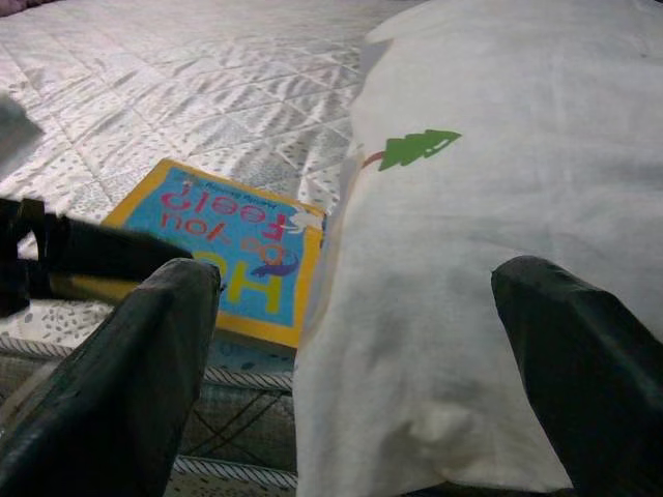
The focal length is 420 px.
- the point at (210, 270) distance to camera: 3.8 inches
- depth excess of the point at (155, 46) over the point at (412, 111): 22.9 inches
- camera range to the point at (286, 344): 10.7 inches
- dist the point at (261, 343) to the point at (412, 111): 7.1 inches
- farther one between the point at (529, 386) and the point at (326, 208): The point at (326, 208)
